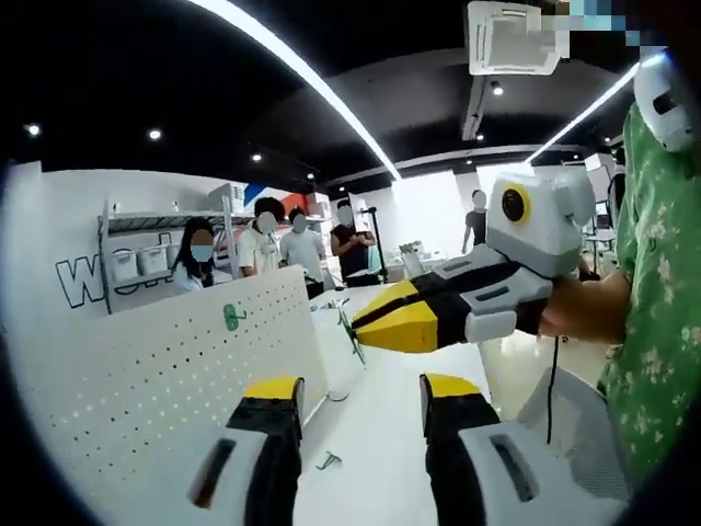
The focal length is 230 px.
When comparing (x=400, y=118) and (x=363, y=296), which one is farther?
(x=400, y=118)

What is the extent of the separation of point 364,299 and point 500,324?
153.1cm

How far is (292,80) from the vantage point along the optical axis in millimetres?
1766

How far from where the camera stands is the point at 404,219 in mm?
5349

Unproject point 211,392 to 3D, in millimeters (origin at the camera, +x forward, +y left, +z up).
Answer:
(262, 222, -188)

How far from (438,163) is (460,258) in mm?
5678

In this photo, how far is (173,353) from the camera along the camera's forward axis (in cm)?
21.9

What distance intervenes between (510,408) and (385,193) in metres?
5.22

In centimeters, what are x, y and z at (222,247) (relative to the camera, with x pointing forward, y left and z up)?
(258.2, 172.3, 27.5)

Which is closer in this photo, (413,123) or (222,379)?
(222,379)

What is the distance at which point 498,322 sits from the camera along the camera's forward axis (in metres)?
0.11

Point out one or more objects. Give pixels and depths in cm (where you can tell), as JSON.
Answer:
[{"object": "small green hook", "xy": [231, 318], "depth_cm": 33.2}, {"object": "small grey metal clip", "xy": [328, 460], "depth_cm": 33.1}, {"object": "white perforated pegboard mounting plate", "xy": [163, 362]}]

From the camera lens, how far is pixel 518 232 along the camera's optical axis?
13.1 centimetres

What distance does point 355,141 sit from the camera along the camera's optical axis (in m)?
3.74

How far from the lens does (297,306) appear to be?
0.52 metres

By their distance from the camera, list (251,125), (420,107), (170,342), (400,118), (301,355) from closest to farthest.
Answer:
(170,342) < (301,355) < (251,125) < (420,107) < (400,118)

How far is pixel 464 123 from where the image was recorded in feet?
10.32

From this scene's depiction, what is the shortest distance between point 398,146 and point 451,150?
1192 millimetres
